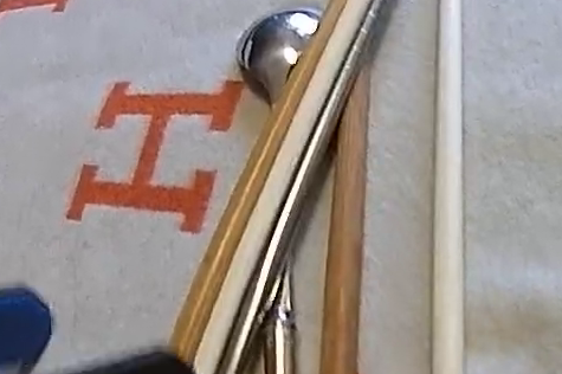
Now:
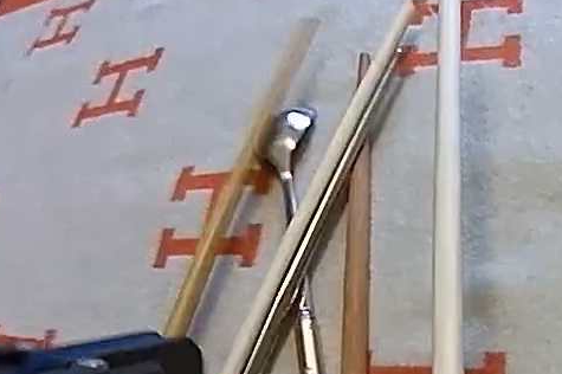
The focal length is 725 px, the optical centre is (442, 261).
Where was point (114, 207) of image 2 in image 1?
[26, 130]
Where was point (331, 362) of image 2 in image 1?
out of view
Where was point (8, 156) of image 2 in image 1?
out of view
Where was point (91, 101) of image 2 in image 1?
out of view
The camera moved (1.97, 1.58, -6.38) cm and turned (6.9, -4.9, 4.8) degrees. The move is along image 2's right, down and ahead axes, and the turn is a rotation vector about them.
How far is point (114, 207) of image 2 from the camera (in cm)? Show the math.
Match in image 1: (26, 130)
Lens distortion: too large to triangulate
Depth ≈ 27.2 cm
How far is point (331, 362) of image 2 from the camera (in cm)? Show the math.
Match in image 1: out of view, so can't triangulate
Depth ≈ 20.5 cm
